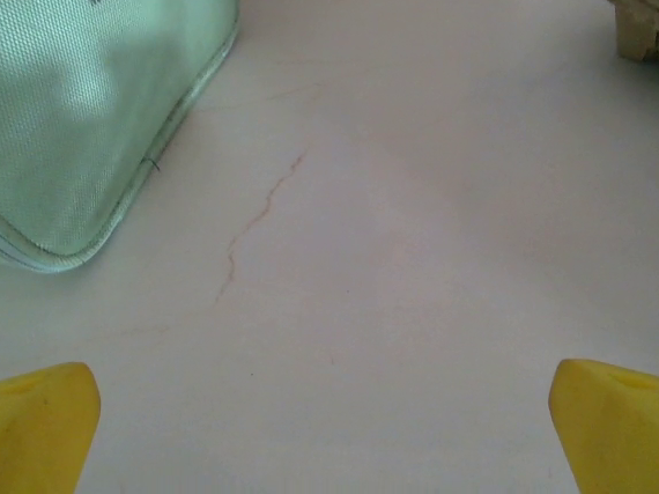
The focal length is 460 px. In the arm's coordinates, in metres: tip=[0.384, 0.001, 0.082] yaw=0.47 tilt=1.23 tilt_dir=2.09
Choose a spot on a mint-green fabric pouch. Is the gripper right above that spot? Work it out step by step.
Mint-green fabric pouch: at (71, 90)
Spot straight below the gripper: (352, 476)
Offset right in the picture ≈ -0.106 m
Offset up in the picture ≈ 0.133 m
Picture right, in the arm's axes = (cos(yaw), sin(yaw)) = (cos(0.47), sin(0.47)) = (0.892, 0.453)
Picture up, in the arm's axes = (-sin(yaw), cos(yaw)) = (-0.453, 0.892)
Move = offset right × picture right + offset up × picture up = -0.106 × (0.892, 0.453) + 0.133 × (-0.453, 0.892) = (-0.155, 0.071) m
Target = tip + move = (0.384, 0.001) + (-0.155, 0.071) = (0.229, 0.072) m
Length of the move = √((-0.155)² + 0.071²) = 0.170 m
Lined up (within 0.02 m)? 0.170 ≥ 0.02, so no
